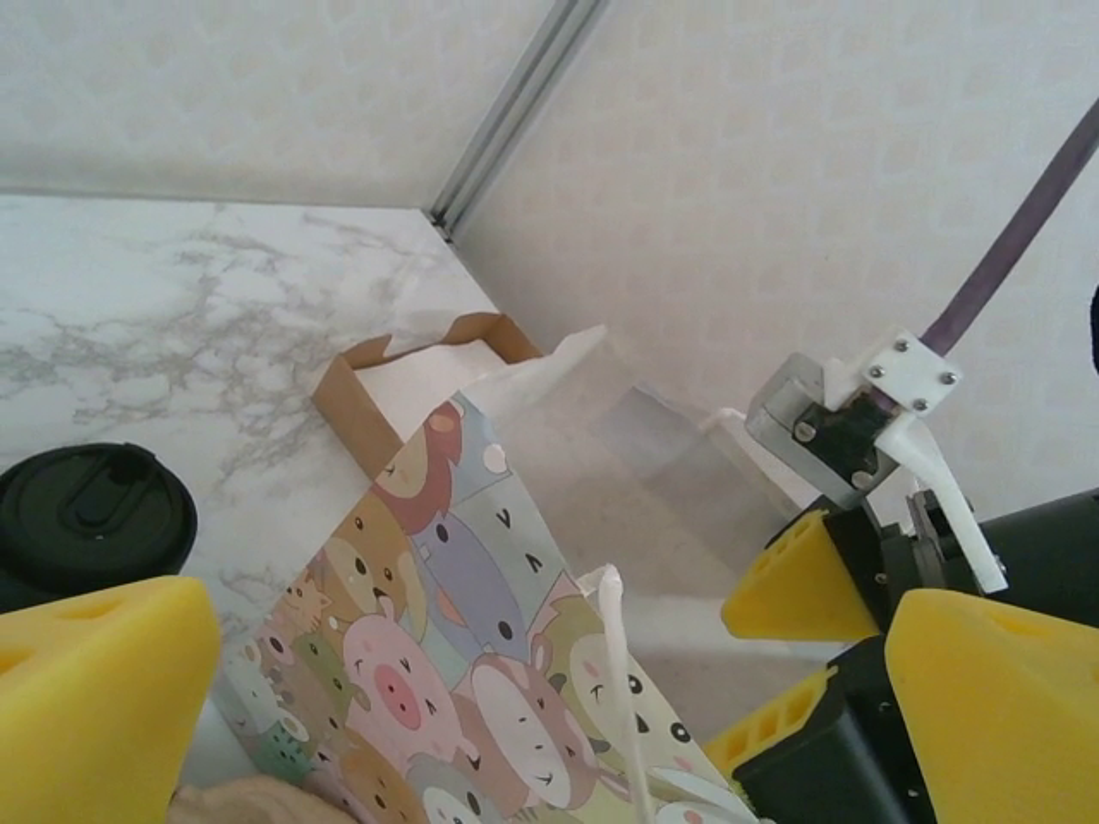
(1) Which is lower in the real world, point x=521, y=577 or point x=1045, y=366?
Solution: Point x=521, y=577
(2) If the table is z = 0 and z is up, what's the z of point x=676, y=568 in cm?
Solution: 21.0cm
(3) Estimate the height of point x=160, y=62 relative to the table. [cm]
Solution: 11.1cm
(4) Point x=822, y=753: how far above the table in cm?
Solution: 29.5cm
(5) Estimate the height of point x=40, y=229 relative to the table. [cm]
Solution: 0.0cm
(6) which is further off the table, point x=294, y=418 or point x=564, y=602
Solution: Point x=564, y=602
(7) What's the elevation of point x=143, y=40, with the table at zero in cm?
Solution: 12.4cm
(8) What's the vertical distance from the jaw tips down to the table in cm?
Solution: 32.7cm
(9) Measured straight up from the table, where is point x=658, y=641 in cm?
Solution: 18.0cm
